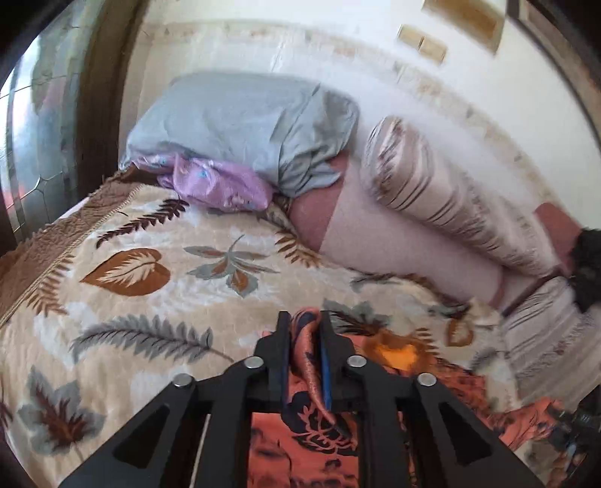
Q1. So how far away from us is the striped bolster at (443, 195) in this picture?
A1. 388 mm.

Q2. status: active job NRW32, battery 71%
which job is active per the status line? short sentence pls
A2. The active job is NRW32.

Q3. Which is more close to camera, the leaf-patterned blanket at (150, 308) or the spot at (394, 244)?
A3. The leaf-patterned blanket.

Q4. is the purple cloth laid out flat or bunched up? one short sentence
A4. The purple cloth is bunched up.

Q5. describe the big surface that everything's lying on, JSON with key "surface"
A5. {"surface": "beige cover with a brown and grey leaf print"}

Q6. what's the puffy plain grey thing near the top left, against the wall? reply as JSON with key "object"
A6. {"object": "pillow"}

